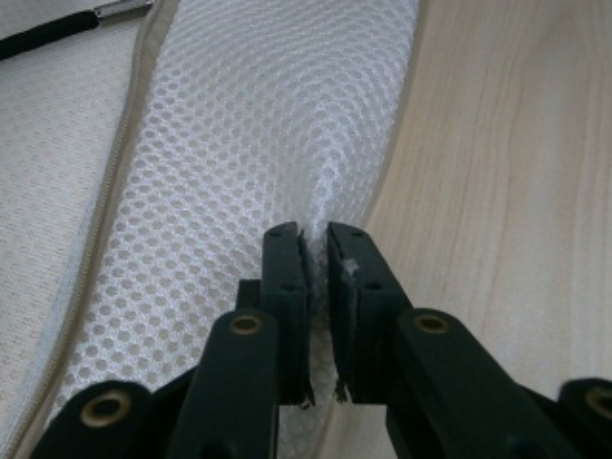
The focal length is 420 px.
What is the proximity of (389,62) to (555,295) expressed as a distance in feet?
0.262

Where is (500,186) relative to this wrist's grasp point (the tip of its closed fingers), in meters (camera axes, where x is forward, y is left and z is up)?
(0.016, -0.057, 0.021)

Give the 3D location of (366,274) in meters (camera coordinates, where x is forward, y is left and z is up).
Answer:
(0.079, -0.011, -0.008)

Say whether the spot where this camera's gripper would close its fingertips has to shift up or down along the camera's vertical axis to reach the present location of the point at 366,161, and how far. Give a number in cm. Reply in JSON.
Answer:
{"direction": "up", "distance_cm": 2.5}

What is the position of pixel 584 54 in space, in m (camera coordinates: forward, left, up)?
(0.150, -0.097, 0.061)

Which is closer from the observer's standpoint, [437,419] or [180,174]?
[437,419]

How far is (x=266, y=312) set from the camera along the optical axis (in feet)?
0.248

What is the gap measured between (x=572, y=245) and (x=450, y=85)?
63mm

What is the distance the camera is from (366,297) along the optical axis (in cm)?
7.4

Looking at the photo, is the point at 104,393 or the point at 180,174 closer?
the point at 104,393

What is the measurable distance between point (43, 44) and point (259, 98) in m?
0.089

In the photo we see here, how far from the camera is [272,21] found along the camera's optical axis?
0.456ft

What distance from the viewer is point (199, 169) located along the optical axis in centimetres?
10.7

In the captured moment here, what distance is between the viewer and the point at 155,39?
0.135 metres

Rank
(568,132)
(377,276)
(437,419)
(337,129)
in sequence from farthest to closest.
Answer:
(568,132) → (337,129) → (377,276) → (437,419)

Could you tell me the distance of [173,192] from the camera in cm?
10.2

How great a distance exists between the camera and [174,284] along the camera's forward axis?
0.094 m

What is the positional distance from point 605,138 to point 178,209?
0.135 meters

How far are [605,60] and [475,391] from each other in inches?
5.82

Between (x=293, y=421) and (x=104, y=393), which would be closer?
(x=104, y=393)

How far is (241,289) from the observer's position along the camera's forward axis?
0.087 metres

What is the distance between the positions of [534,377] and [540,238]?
39 mm

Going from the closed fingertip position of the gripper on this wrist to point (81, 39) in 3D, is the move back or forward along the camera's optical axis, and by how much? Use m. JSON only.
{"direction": "forward", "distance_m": 0.029}

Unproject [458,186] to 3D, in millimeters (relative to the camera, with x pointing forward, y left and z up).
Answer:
(129, -46, 13)

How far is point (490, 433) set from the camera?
0.162ft

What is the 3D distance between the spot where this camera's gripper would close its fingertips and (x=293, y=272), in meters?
0.033

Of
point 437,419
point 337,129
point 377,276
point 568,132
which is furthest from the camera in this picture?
point 568,132
